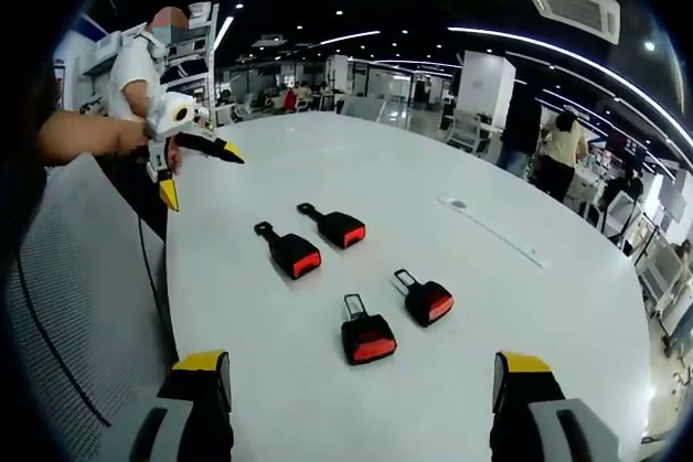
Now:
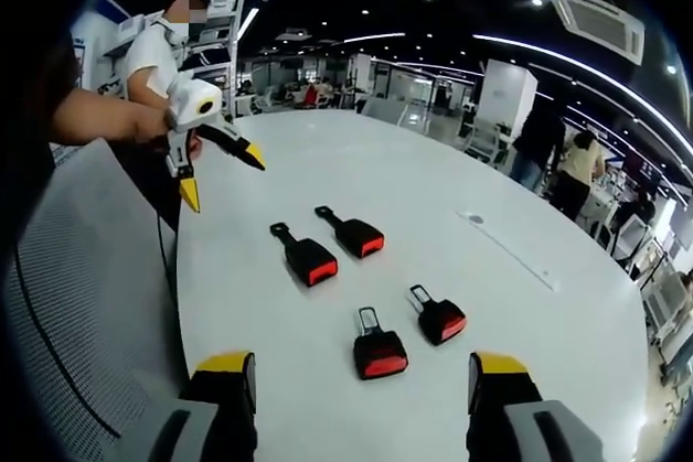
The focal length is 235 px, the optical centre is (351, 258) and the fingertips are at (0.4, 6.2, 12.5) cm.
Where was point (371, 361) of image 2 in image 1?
[359, 345]
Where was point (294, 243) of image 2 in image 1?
[277, 239]
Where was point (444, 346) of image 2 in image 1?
[432, 327]
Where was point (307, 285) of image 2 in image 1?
[292, 277]
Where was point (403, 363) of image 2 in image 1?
[391, 345]
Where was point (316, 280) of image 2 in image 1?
[300, 272]
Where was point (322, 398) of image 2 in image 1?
[313, 386]
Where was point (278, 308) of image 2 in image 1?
[265, 302]
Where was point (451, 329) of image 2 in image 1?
[438, 309]
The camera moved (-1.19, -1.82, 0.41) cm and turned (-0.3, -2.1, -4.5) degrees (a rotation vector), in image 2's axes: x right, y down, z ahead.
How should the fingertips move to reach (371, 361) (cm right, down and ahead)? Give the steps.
Match in image 1: (359, 345)
Lens distortion: too large to triangulate
Depth by eye ~ 22.1 cm
Right of the camera ~ 2.0 cm
Down from the camera ~ 10.5 cm
From the fingertips = (right, down, depth) - fingertips = (2.0, 10.5, 22.1) - (0.4, 6.2, 12.5) = (1.6, 4.3, 9.6) cm
Would the fingertips close on that exact spot? no
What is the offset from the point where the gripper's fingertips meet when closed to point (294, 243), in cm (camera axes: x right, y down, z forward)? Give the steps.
Match in image 1: (277, 239)
Lens distortion: too large to triangulate
Depth by eye ~ 34.5 cm
Right of the camera ~ -8.6 cm
Down from the camera ~ -2.3 cm
From the fingertips = (right, down, depth) - fingertips = (-8.6, -2.3, 34.5) - (0.4, 6.2, 12.5) = (-9.0, -8.5, 22.0) cm
Would the fingertips close on that exact spot? no
